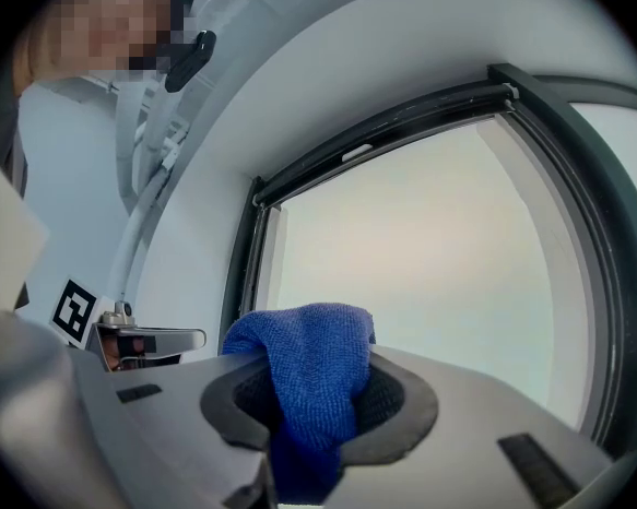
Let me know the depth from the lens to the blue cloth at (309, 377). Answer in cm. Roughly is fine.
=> About 7 cm
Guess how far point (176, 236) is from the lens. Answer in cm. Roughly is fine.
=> About 40 cm
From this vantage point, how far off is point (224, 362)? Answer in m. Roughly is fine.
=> About 0.07 m
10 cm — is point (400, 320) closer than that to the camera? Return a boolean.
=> False
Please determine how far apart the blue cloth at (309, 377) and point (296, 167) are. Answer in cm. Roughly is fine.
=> About 52 cm
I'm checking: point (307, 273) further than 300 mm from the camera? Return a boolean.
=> True
